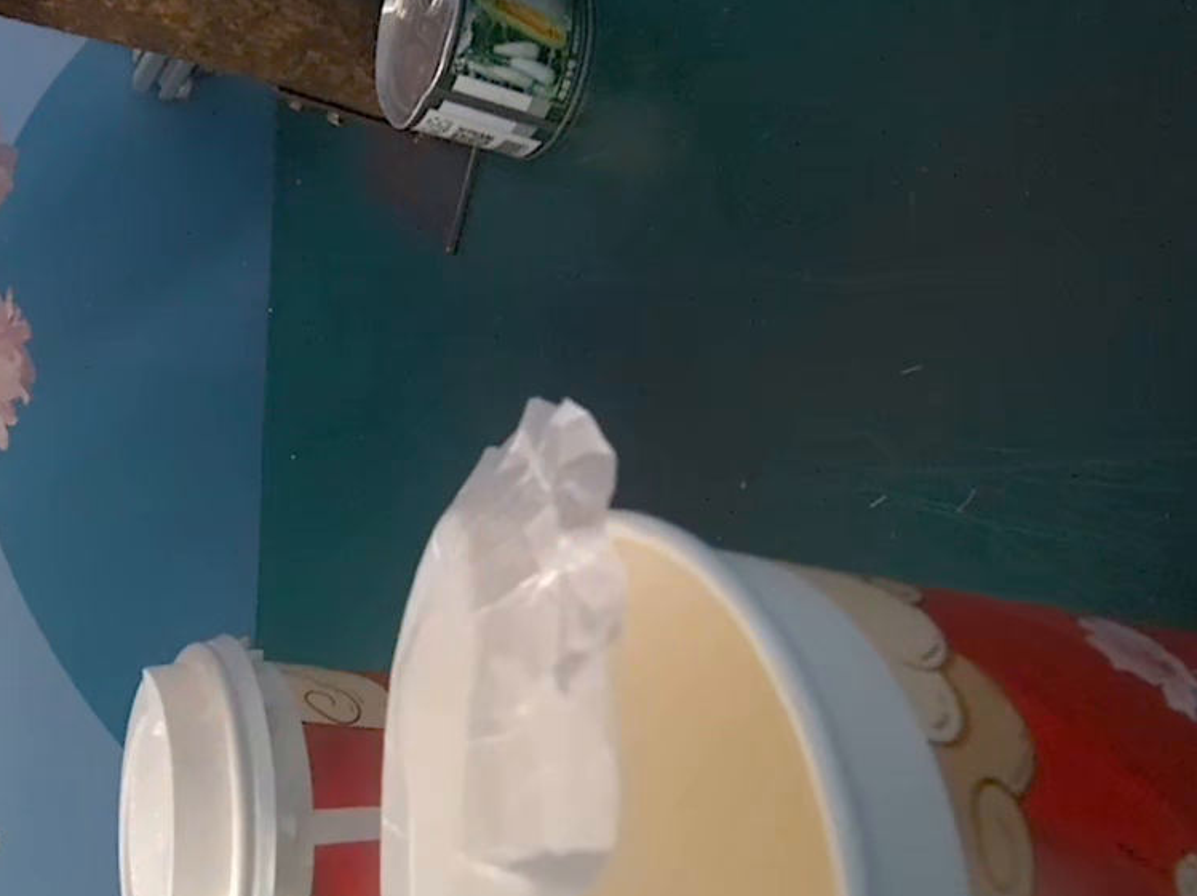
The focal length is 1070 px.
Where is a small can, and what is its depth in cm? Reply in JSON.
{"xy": [480, 8], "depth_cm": 41.0}
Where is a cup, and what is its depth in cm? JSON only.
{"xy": [245, 741], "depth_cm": 25.4}
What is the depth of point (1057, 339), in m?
0.257
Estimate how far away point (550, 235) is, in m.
0.454
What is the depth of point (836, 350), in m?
0.315
